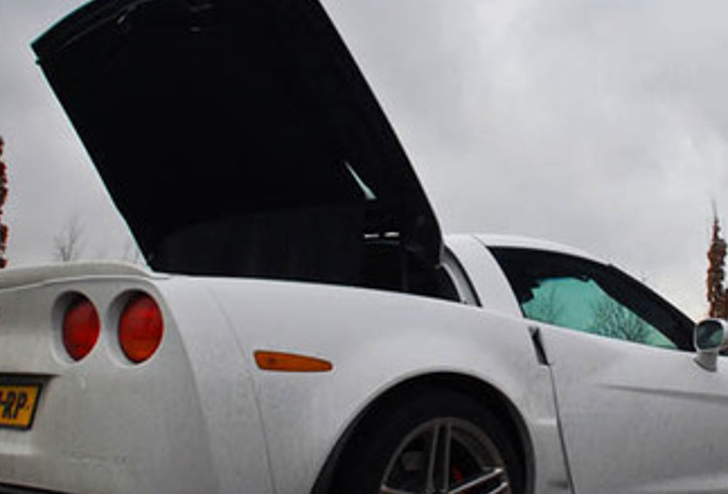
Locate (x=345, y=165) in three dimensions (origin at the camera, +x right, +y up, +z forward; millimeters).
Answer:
(-62, 297, 3834)

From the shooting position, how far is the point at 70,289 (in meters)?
3.23

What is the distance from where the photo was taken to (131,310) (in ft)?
10.1

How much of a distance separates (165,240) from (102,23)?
3.54 ft

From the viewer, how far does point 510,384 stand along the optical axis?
11.6 ft

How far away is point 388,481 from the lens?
10.8 feet

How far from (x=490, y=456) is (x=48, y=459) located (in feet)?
4.49

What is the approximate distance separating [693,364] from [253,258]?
1936 millimetres

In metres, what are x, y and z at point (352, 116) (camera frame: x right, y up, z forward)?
(-0.04, 0.45, 3.63)

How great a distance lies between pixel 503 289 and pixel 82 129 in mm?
1907

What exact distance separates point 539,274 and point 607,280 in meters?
0.46

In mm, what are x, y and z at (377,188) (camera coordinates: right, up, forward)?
(53, 213, 3790)

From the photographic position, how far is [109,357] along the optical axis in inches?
120

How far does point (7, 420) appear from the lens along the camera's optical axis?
11.1ft

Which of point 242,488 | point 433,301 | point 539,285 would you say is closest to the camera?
point 242,488

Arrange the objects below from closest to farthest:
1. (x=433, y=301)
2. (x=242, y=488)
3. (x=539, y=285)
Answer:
(x=242, y=488)
(x=433, y=301)
(x=539, y=285)

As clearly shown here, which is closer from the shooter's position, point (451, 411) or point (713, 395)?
point (451, 411)

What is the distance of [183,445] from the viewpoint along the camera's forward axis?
9.43 ft

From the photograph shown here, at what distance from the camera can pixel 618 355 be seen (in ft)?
13.3

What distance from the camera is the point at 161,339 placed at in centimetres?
295

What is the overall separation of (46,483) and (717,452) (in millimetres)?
2754

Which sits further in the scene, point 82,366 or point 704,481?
point 704,481

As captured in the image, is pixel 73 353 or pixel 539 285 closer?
pixel 73 353
